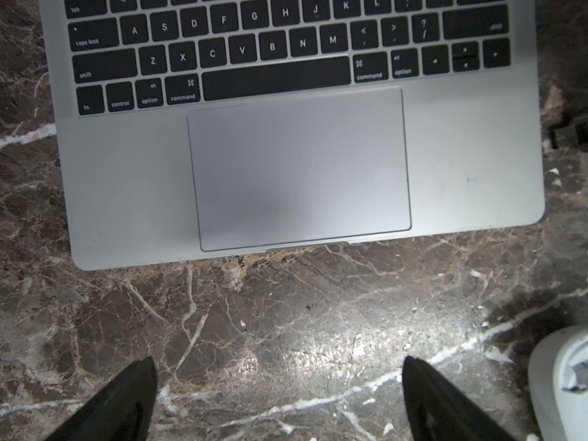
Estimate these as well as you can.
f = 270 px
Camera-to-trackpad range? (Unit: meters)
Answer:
0.172
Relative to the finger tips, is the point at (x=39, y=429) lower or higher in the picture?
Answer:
Lower
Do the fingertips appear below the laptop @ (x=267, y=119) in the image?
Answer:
Yep
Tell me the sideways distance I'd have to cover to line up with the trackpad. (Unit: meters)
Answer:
0.013 to the right
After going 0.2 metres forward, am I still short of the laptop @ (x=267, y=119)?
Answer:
Nope
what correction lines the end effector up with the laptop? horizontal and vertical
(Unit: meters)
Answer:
0.007 to the left and 0.065 up
